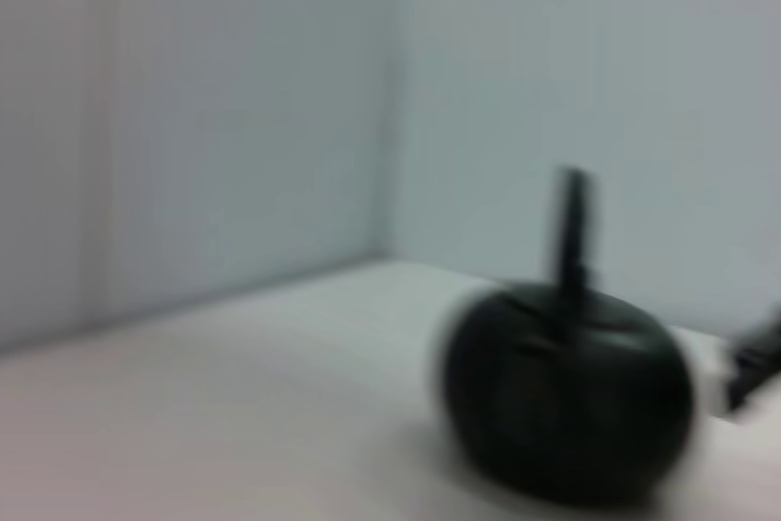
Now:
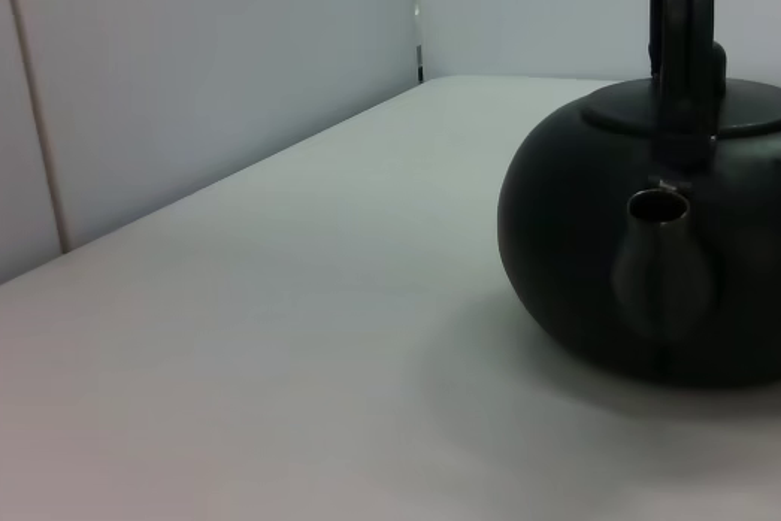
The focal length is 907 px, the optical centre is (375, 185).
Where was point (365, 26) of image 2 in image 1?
[349, 208]
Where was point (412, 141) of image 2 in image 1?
[374, 305]
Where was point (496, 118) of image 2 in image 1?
[443, 300]
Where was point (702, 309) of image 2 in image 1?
[557, 433]
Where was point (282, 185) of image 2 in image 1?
[267, 321]
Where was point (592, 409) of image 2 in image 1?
[479, 501]
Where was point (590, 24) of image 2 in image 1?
[529, 240]
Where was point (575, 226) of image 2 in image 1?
[486, 369]
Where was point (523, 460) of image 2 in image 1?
out of view
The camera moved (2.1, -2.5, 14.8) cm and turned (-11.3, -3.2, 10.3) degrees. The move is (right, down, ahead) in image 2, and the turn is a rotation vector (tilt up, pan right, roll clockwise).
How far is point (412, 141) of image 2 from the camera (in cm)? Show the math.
Same point in image 1: (374, 305)
Lens distortion: small
Corrected for the turn = (374, 305) rotated by (11.3, 3.2, -10.3) degrees = (430, 120)
Parallax in y = 120 - 141 = -21 px
Pixels from centre = 120 - 185 = -65 px
Depth = (focal length · move down - pixels from centre · move ahead) / parallax = (907 · (-2.5) - (-65) · 14.8) / (-21) = (-2267.5 - (-962)) / (-21) = -1305.5 / (-21) = 62.2 cm
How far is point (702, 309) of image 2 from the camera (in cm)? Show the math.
Same point in image 1: (557, 433)
Lens distortion: small
Corrected for the turn = (557, 433) rotated by (11.3, 3.2, -10.3) degrees = (629, 211)
Parallax in y = 211 - 309 = -98 px
Pixels from centre = 211 - 185 = 26 px
Depth = (focal length · move down - pixels from centre · move ahead) / parallax = (907 · (-2.5) - 26 · 14.8) / (-98) = (-2267.5 - 384.8) / (-98) = -2652.3 / (-98) = 27.1 cm
